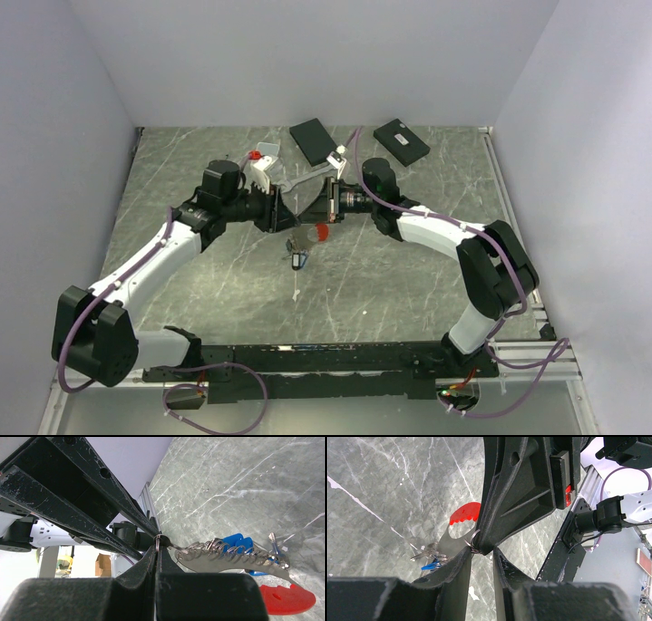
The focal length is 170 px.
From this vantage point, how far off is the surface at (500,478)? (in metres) about 0.127 m
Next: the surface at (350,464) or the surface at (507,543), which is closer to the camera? the surface at (350,464)
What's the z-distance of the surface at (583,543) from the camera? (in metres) about 0.536 m
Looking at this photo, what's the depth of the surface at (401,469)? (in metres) about 0.303 m
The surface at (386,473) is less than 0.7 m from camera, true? yes
